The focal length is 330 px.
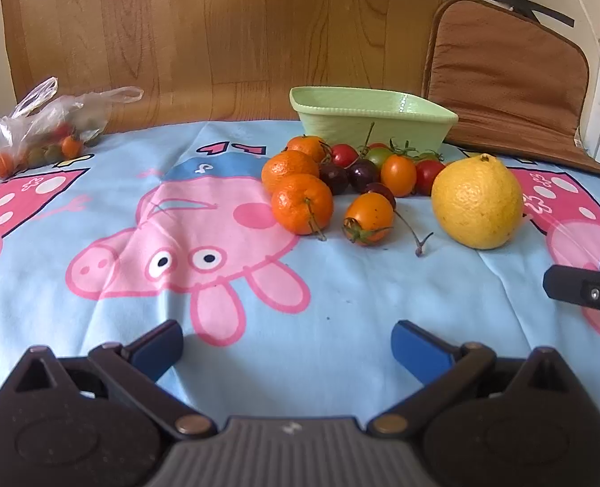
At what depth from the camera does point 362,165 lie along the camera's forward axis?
0.251 metres

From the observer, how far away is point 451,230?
200mm

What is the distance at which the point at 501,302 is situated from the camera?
165 millimetres

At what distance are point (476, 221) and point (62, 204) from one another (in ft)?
1.099

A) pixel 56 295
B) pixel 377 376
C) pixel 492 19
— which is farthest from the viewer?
pixel 492 19

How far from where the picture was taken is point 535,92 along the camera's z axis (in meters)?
0.439

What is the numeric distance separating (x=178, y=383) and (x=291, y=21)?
0.474 meters

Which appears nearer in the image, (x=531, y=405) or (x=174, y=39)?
(x=531, y=405)

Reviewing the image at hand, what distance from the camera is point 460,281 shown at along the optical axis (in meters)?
0.178

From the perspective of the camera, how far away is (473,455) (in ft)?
0.148

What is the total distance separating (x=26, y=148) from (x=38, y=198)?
14.5 cm

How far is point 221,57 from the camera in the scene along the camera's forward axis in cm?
43.7

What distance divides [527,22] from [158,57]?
61.5cm

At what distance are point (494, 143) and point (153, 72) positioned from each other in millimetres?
515

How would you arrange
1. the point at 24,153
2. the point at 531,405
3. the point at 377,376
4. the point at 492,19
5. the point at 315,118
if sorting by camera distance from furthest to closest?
the point at 492,19 > the point at 24,153 > the point at 315,118 > the point at 377,376 > the point at 531,405

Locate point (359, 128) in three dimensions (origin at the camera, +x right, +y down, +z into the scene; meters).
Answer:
(0.056, -0.108, 0.295)

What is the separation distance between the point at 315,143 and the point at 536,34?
49.0 centimetres

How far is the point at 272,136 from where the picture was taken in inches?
15.04

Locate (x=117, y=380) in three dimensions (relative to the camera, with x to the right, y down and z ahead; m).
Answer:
(-0.046, 0.035, 0.070)

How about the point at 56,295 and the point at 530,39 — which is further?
the point at 530,39

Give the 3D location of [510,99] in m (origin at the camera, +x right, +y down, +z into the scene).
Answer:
(0.367, -0.251, 0.454)

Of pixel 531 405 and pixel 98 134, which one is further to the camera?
pixel 98 134

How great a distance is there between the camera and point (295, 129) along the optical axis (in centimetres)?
41.2
